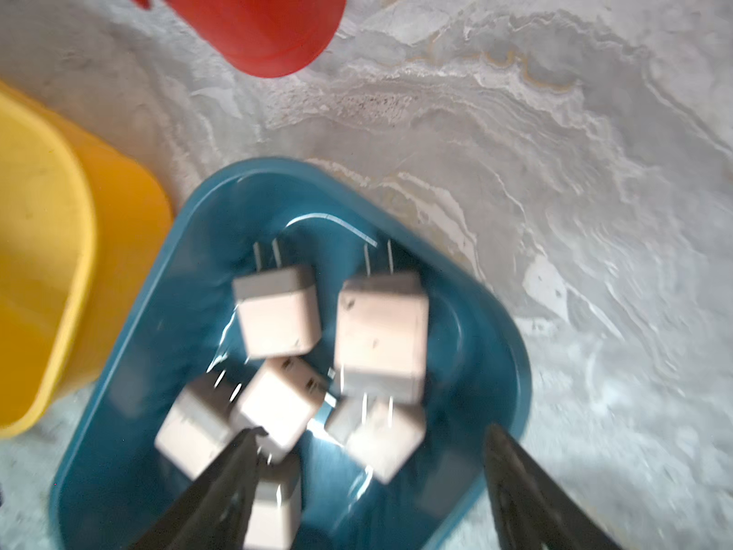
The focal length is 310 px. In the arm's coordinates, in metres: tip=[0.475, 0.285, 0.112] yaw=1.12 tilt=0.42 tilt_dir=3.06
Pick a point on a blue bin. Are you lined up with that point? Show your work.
Blue bin: pixel (265, 199)
Spot straight below the gripper: (393, 393)
Gap right in the image ≈ -0.069 m
Gap up in the image ≈ 0.080 m
Image right, in the arm's axes = (cos(yaw), sin(yaw)) = (cos(1.12), sin(1.12)) = (0.436, 0.900)
Image up, in the arm's axes = (-sin(yaw), cos(yaw)) = (-0.900, 0.436)
Move = gap right × image right + gap up × image up = -0.069 × (0.436, 0.900) + 0.080 × (-0.900, 0.436) = (-0.102, -0.027) m
Target = tip + move = (0.475, 0.285) + (-0.102, -0.027) = (0.373, 0.258) m
Length of the move = √((-0.102)² + (-0.027)²) = 0.106 m
Lined up (within 0.02 m)? 0.106 ≥ 0.02, so no
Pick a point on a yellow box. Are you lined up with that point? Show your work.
Yellow box: pixel (63, 214)
Spot straight below the gripper: (393, 393)
Gap right in the image ≈ -0.236 m
Gap up in the image ≈ 0.078 m
Image right, in the arm's axes = (cos(yaw), sin(yaw)) = (cos(1.12), sin(1.12)) = (0.436, 0.900)
Image up, in the arm's axes = (-sin(yaw), cos(yaw)) = (-0.900, 0.436)
Move = gap right × image right + gap up × image up = -0.236 × (0.436, 0.900) + 0.078 × (-0.900, 0.436) = (-0.173, -0.178) m
Target = tip + move = (0.475, 0.285) + (-0.173, -0.178) = (0.302, 0.107) m
Length of the move = √((-0.173)² + (-0.178)²) = 0.248 m
Lined up (within 0.02 m)? 0.248 ≥ 0.02, so no
